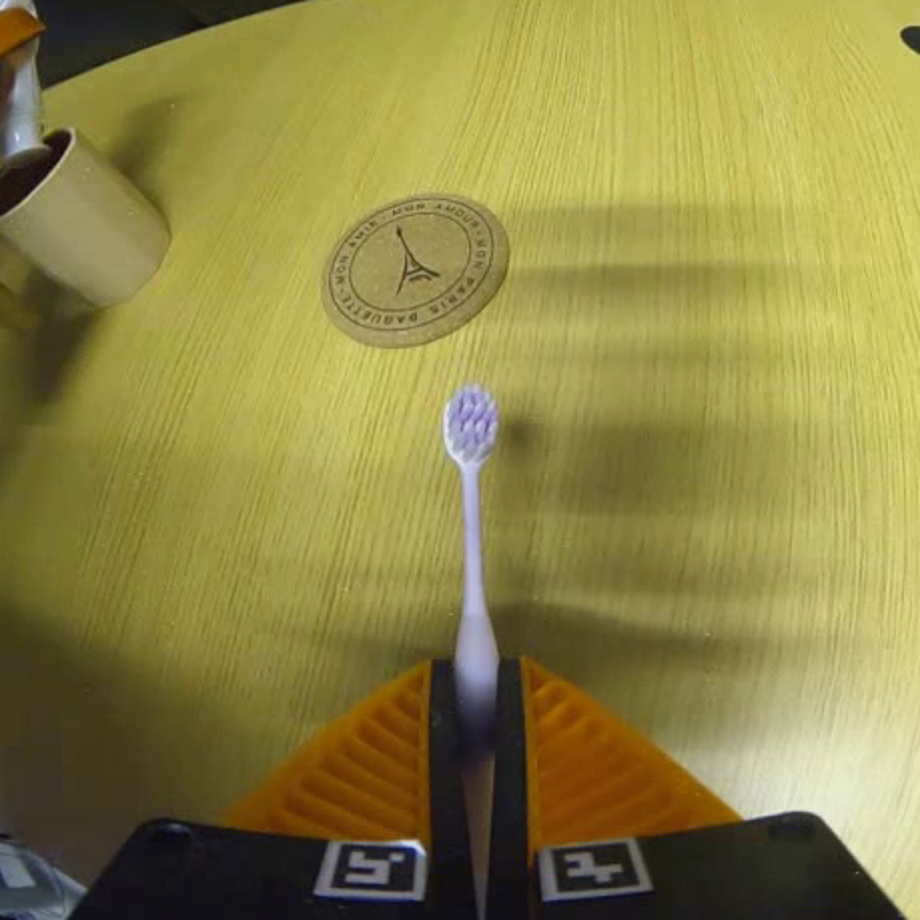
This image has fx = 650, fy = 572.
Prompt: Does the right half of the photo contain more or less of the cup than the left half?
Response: less

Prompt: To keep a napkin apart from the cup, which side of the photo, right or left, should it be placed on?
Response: right

